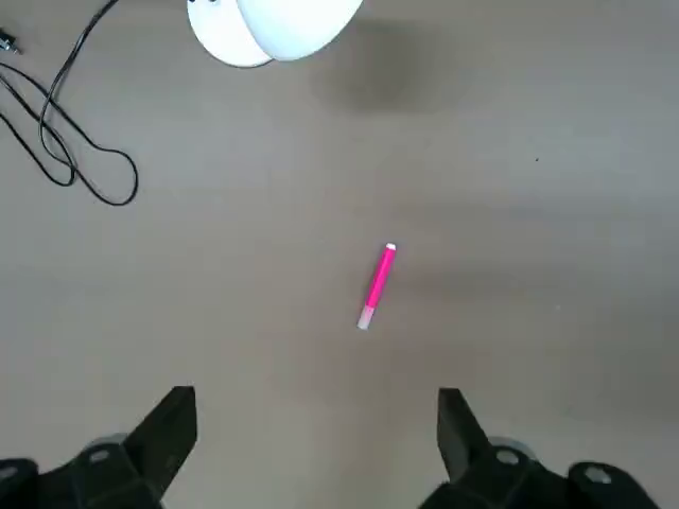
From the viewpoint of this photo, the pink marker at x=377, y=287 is 59.6 centimeters away.
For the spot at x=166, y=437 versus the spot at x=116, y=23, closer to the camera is the spot at x=166, y=437.
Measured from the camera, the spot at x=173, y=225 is 58.6 centimeters away.
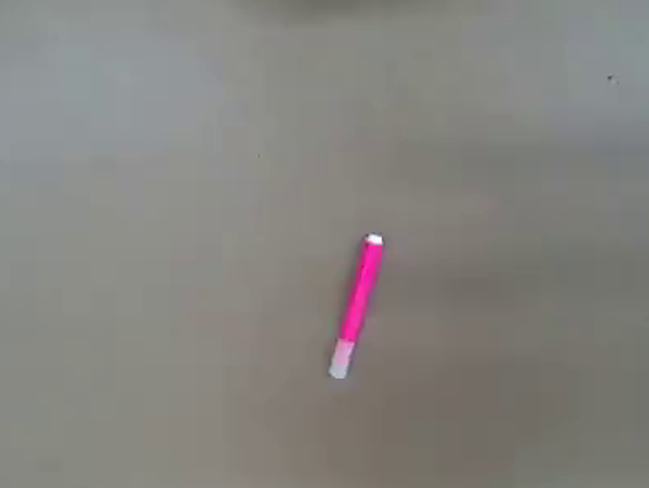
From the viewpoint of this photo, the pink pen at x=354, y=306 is 56.2 centimeters away.
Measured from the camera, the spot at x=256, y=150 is 54.6 centimeters away.
